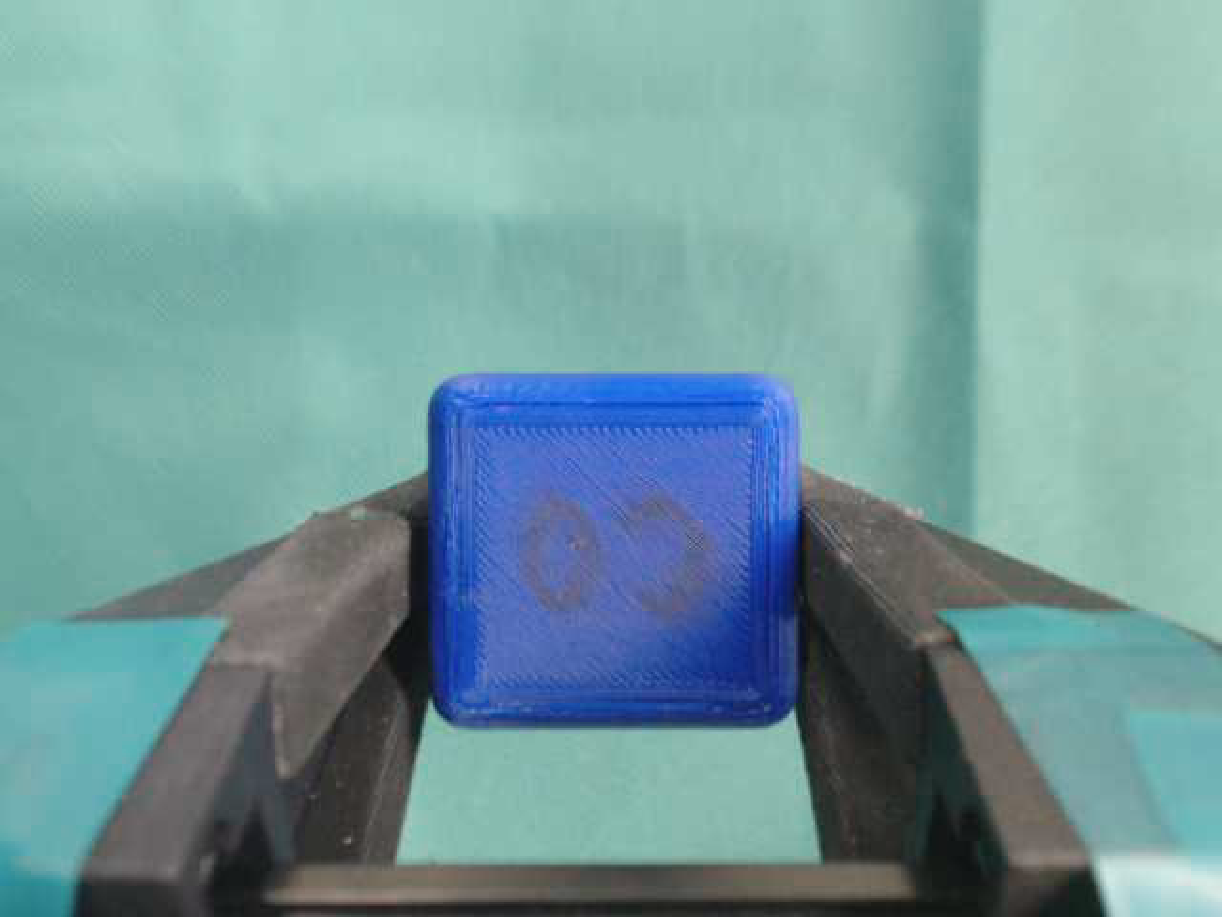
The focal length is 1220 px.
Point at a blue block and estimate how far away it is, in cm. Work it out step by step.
Position in the image: (613, 514)
Endpoints: (430, 549), (797, 549)
Apparent size = 797 - 430 = 367 px
Physical size ≈ 3.9 cm
Distance from the camera = focal length × physical size / apparent size = 1220 × 3.9 / 367 = 13.0 cm
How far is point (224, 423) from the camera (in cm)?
27.3
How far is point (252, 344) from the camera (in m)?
0.273
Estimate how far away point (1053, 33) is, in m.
0.277
